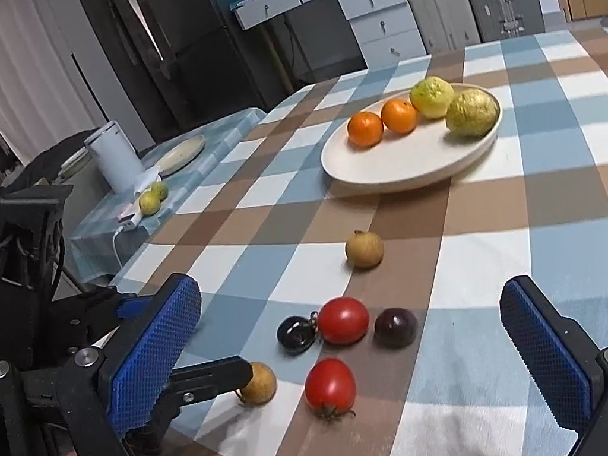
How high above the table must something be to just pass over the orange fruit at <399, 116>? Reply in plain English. The top of the orange fruit at <399, 116> is 41mm above the table.
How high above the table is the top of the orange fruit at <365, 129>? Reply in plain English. The top of the orange fruit at <365, 129> is 38mm above the table.
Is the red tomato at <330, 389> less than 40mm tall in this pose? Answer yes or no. yes
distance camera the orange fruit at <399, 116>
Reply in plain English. The orange fruit at <399, 116> has a depth from the camera of 404mm.
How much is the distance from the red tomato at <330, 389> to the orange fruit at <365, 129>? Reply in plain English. The distance from the red tomato at <330, 389> to the orange fruit at <365, 129> is 294mm.
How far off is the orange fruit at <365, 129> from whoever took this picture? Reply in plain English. The z-distance from the camera to the orange fruit at <365, 129> is 411mm.
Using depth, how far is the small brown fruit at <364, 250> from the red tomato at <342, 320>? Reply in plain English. The small brown fruit at <364, 250> and the red tomato at <342, 320> are 64mm apart.
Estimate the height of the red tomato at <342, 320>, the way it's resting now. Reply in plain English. The red tomato at <342, 320> rises 28mm from the table.
